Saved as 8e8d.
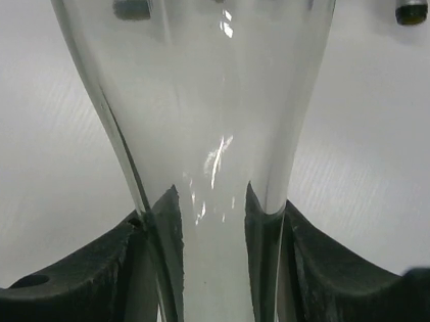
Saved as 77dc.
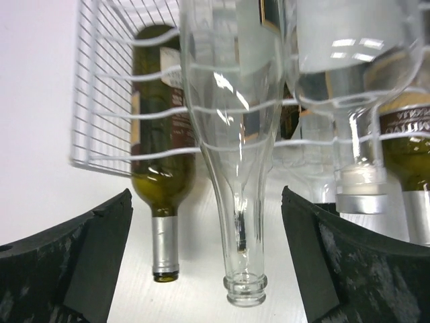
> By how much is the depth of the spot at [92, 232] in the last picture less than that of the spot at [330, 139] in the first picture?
11.8 inches
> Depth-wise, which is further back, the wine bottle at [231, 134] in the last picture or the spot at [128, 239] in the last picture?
the spot at [128, 239] in the last picture
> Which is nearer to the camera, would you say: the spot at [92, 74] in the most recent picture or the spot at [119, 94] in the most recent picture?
the spot at [92, 74] in the most recent picture
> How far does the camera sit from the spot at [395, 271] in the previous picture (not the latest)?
about 15.3 inches
